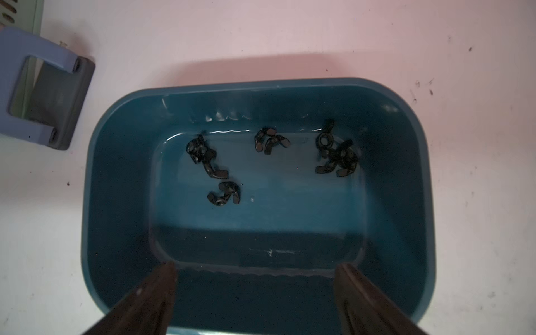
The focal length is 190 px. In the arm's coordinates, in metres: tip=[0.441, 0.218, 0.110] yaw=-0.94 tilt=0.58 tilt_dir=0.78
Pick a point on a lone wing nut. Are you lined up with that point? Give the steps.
Lone wing nut: at (224, 193)
Spot straight below the gripper: (269, 232)
Error right in the picture: about -0.048 m
Error up in the picture: about 0.035 m
Picture right, in the arm's axes = (cos(yaw), sin(yaw)) = (cos(-0.94), sin(-0.94)) = (0.590, -0.808)
Picture up, in the arm's axes = (-sin(yaw), cos(yaw)) = (0.808, 0.590)
Move = error right * picture right + error up * picture up = -0.048 * (0.590, -0.808) + 0.035 * (0.808, 0.590) = (0.000, 0.059) m
Goal = tip + move = (0.441, 0.218) + (0.000, 0.059) = (0.441, 0.277) m
Length of the move = sqrt(0.000^2 + 0.059^2) = 0.059 m
Lined up (within 0.02 m)? 0.059 >= 0.02, so no
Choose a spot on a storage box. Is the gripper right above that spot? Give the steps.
Storage box: at (115, 203)
Spot straight below the gripper: (269, 232)
Error right in the picture: about -0.137 m
Error up in the picture: about 0.027 m
Picture right, in the arm's axes = (cos(yaw), sin(yaw)) = (cos(-0.94), sin(-0.94)) = (0.590, -0.808)
Picture up, in the arm's axes = (-sin(yaw), cos(yaw)) = (0.808, 0.590)
Move = error right * picture right + error up * picture up = -0.137 * (0.590, -0.808) + 0.027 * (0.808, 0.590) = (-0.059, 0.127) m
Goal = tip + move = (0.441, 0.218) + (-0.059, 0.127) = (0.382, 0.345) m
Length of the move = sqrt((-0.059)^2 + 0.127^2) = 0.140 m
Lined up (within 0.02 m)? 0.140 >= 0.02, so no
